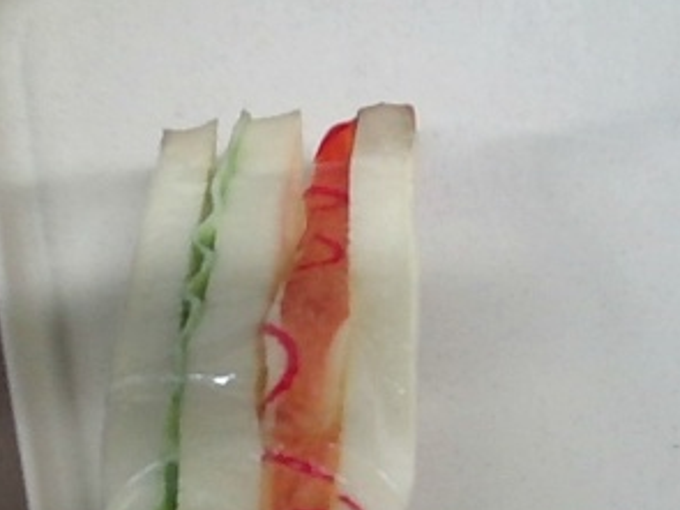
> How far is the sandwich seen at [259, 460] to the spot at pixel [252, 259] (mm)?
About 40 millimetres, straight-line.
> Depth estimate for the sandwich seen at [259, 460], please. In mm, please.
Somewhere near 132 millimetres.
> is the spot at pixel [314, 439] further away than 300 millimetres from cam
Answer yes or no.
No.
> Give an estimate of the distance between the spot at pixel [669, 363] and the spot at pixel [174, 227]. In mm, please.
Roughly 133 millimetres.
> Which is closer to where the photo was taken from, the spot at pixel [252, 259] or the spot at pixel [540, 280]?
Going with the spot at pixel [252, 259].
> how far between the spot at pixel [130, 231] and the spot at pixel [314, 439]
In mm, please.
About 108 millimetres apart.
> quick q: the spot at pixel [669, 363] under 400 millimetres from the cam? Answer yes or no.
Yes.
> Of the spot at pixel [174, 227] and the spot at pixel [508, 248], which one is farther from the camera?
My answer is the spot at pixel [508, 248].
